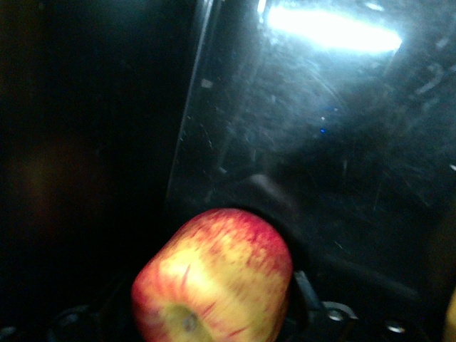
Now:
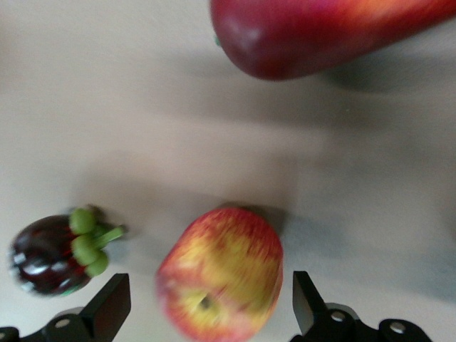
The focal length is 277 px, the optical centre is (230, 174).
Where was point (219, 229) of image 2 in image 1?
moved
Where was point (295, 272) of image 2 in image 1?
on the gripper
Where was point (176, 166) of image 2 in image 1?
out of view
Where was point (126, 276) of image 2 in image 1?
on the gripper
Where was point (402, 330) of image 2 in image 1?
on the gripper
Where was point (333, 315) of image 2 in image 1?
on the gripper
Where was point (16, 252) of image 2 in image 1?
out of view
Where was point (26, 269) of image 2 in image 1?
out of view
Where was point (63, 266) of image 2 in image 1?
out of view
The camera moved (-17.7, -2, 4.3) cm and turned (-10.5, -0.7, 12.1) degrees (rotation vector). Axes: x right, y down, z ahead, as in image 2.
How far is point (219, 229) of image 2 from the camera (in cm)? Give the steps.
In image 1: it moved, so can't triangulate
Depth ≈ 15.3 cm
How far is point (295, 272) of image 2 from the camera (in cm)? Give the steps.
In image 1: it moves with the camera, so can't triangulate
Depth ≈ 14.5 cm
